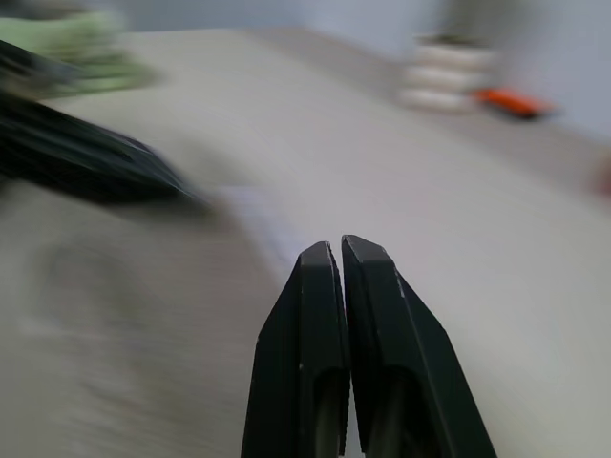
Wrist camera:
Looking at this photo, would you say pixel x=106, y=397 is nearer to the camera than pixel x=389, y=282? no
